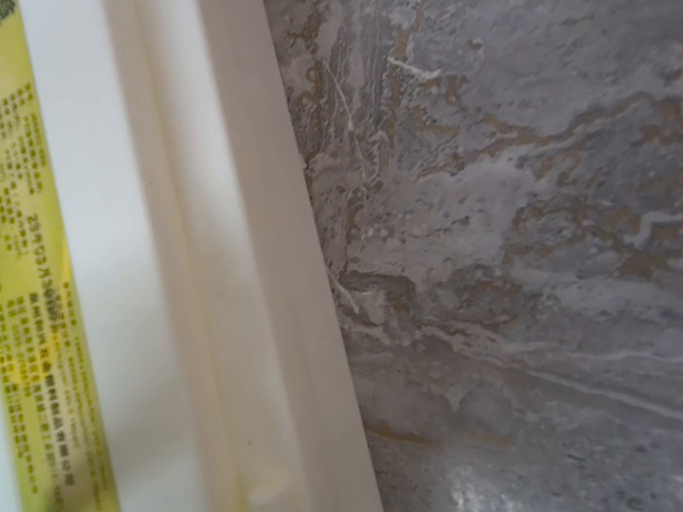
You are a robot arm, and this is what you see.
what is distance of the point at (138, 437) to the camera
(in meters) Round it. 0.08 m
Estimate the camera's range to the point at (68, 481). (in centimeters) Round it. 8 cm
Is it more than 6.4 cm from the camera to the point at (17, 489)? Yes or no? yes
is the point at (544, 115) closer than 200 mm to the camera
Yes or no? yes
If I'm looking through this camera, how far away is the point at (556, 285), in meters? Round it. 0.14 m
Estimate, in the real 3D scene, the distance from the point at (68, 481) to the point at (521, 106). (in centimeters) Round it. 15 cm
